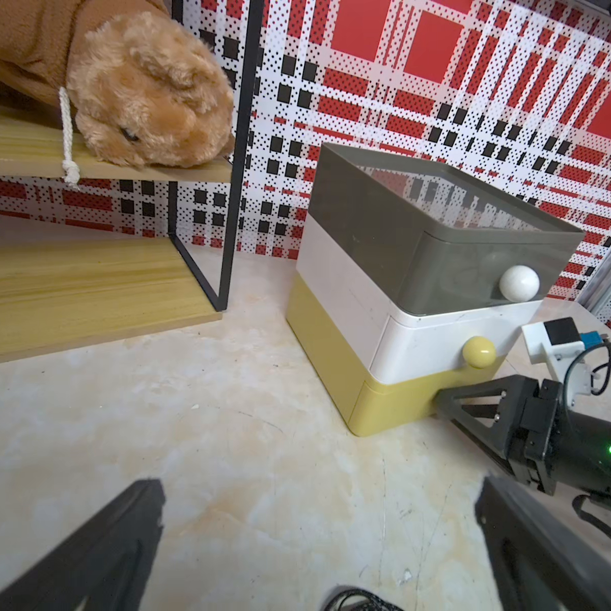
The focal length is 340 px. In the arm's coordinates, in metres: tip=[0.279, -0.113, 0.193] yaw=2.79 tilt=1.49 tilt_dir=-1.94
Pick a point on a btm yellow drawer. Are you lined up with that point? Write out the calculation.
Btm yellow drawer: pixel (397, 401)
Going straight down, the gripper lands: below the image
Offset right in the image ≈ 0.110 m
Offset up in the image ≈ 0.181 m
Image right, in the arm's axes = (cos(yaw), sin(yaw)) = (cos(2.79), sin(2.79)) = (-0.939, 0.344)
Image up, in the arm's axes = (-sin(yaw), cos(yaw)) = (-0.344, -0.939)
Move = offset right × image right + offset up × image up = 0.110 × (-0.939, 0.344) + 0.181 × (-0.344, -0.939) = (-0.166, -0.132) m
Target = tip + move = (0.279, -0.113) + (-0.166, -0.132) = (0.113, -0.245) m
Length of the move = √((-0.166)² + (-0.132)²) = 0.212 m
Lined up (within 0.02 m)? 0.212 ≥ 0.02, so no
